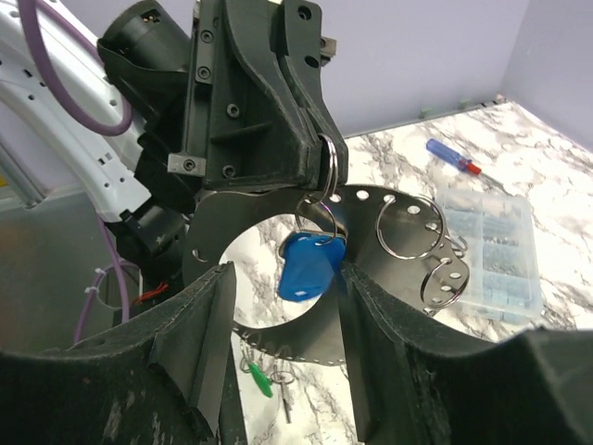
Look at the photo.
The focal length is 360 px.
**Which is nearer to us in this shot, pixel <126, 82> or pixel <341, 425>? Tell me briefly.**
Pixel <126, 82> is nearer.

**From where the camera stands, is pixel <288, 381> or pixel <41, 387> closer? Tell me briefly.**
Pixel <41, 387> is the nearer one.

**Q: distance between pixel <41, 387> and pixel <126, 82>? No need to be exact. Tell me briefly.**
That's roughly 0.25 m.

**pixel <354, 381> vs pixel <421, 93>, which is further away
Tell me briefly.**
I think pixel <421, 93>.

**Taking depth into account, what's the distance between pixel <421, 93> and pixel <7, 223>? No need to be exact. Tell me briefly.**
My estimate is 0.88 m.

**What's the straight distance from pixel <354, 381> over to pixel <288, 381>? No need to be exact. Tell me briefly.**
I'd say 0.35 m.

